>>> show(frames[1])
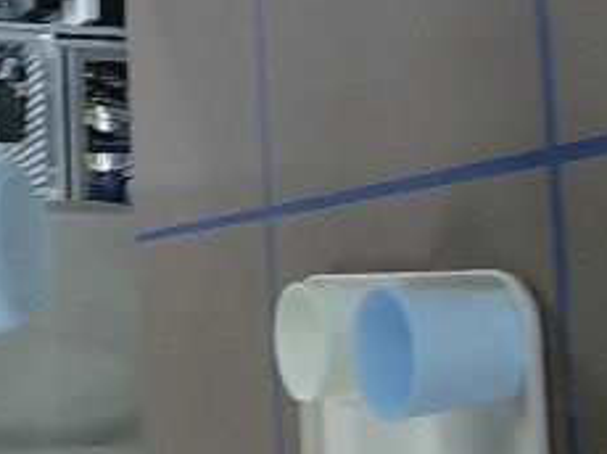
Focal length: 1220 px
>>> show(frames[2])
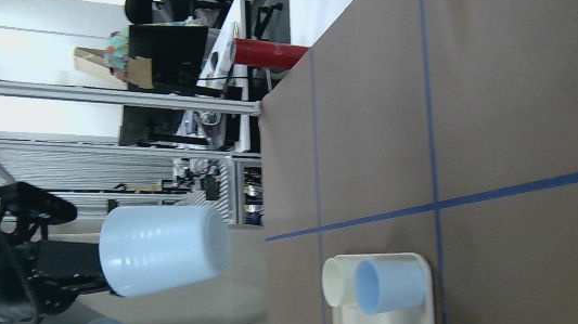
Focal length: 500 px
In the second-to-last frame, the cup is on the right.
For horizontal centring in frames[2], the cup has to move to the left.
